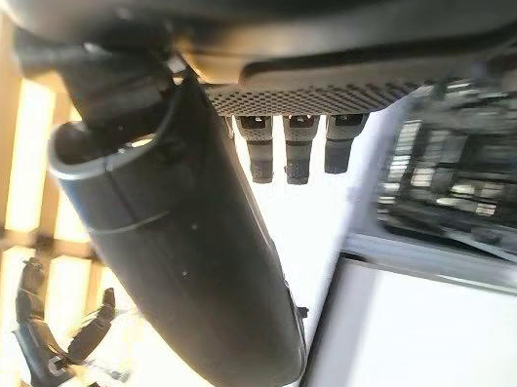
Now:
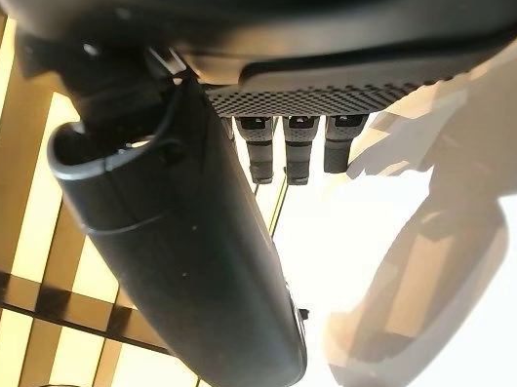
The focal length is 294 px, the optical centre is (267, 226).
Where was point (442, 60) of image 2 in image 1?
on the gripper
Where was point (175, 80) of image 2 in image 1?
on the gripper
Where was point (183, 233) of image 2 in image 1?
on the gripper
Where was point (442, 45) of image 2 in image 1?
on the gripper
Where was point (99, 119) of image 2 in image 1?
on the gripper
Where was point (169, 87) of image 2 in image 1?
on the gripper
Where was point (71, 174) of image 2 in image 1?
on the gripper
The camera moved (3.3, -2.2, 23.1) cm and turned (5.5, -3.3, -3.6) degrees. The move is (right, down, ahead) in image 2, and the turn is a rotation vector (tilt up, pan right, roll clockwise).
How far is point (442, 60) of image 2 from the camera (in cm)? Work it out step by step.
Match in image 1: it moves with the camera, so can't triangulate
Depth by eye ≈ 4.9 cm
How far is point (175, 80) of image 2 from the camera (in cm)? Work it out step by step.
Match in image 1: it moves with the camera, so can't triangulate
Depth by eye ≈ 4.9 cm
